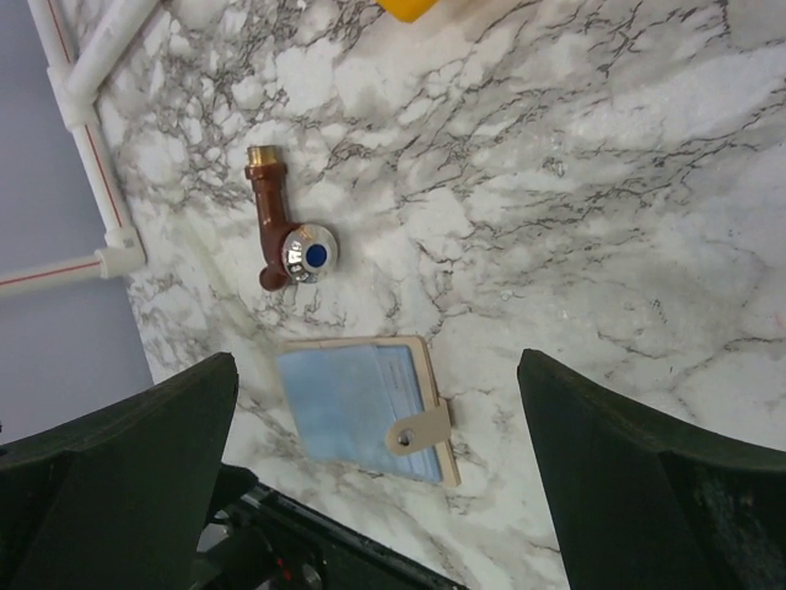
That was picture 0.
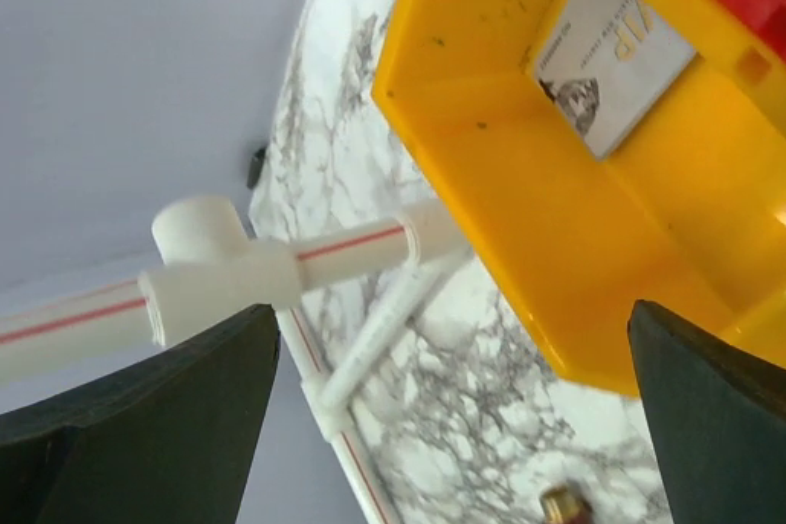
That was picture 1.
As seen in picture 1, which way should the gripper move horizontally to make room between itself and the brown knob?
Left.

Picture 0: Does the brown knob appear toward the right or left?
Left.

